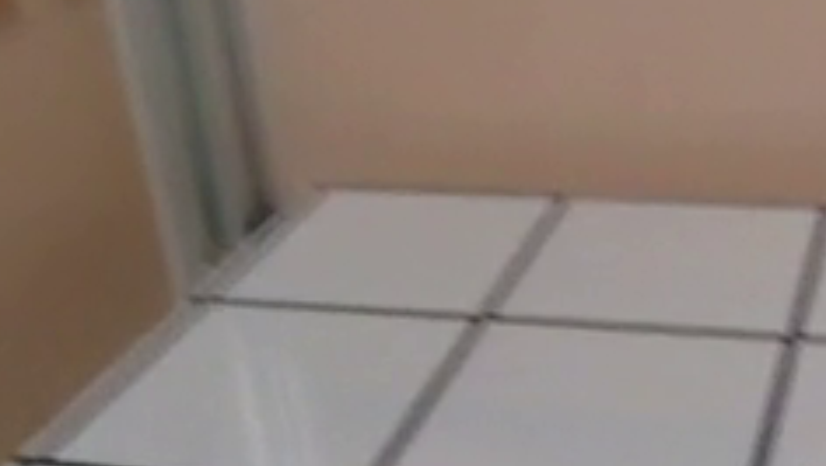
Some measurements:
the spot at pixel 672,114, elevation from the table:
1.0 inches
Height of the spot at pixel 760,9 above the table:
2.6 inches
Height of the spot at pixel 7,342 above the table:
0.0 inches
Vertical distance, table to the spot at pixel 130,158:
1.0 inches
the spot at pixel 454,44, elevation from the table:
2.0 inches
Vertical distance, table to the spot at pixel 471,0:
2.7 inches
